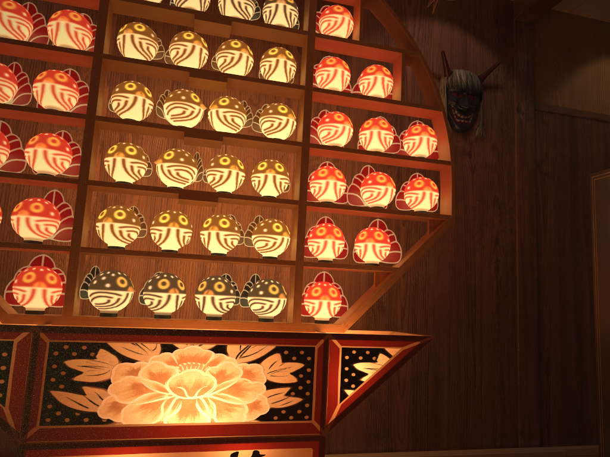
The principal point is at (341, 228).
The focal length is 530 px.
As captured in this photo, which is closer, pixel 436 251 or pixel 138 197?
pixel 138 197

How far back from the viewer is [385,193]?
200cm

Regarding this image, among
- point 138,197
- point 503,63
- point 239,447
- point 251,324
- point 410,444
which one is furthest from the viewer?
point 503,63

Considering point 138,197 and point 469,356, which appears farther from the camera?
point 469,356

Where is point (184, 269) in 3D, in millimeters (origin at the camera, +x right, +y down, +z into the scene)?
(-707, 183, 2365)

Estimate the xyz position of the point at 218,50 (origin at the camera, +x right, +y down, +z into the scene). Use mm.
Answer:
(-453, -654, 1930)

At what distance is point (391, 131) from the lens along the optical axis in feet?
6.74

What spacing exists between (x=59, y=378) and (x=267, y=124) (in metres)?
1.06

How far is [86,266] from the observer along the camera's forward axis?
2252 millimetres

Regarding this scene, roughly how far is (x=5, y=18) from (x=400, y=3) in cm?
191

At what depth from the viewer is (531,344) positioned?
2802mm

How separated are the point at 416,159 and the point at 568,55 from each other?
170cm

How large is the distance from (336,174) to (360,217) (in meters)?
0.71

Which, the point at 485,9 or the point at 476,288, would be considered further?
the point at 485,9

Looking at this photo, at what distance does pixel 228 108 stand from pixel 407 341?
40.8 inches

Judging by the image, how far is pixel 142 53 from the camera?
72.5 inches

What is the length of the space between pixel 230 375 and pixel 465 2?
8.04 feet

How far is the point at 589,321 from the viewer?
2.94 meters

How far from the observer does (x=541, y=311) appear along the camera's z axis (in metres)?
2.86

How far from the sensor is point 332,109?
267 centimetres

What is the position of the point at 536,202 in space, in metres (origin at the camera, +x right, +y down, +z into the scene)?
(1.09, -0.15, 2.95)

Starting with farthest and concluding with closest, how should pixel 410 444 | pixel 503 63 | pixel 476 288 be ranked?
1. pixel 503 63
2. pixel 476 288
3. pixel 410 444

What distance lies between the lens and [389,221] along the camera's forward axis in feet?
8.79
